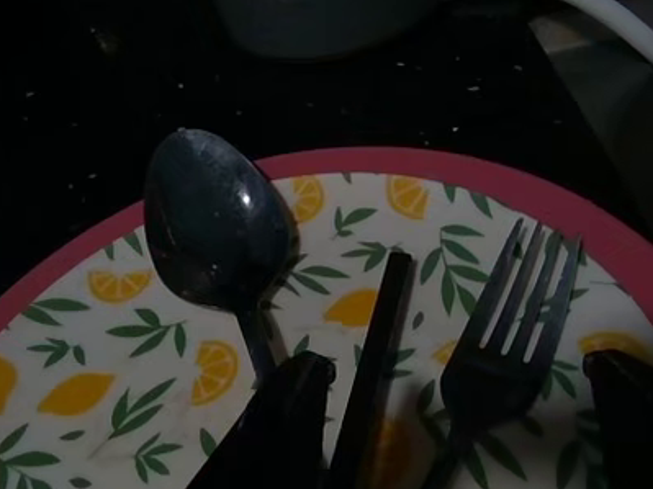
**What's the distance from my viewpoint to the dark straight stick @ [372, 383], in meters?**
About 0.157 meters.

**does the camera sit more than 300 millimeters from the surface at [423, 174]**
No

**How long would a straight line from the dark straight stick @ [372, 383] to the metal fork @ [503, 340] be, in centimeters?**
Just about 3.5 centimeters.

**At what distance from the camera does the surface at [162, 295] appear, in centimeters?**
The depth is 20.1 centimeters.

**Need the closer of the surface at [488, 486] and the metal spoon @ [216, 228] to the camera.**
The surface at [488, 486] sits closer.

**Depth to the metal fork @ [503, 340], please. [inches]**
Roughly 6.3 inches.

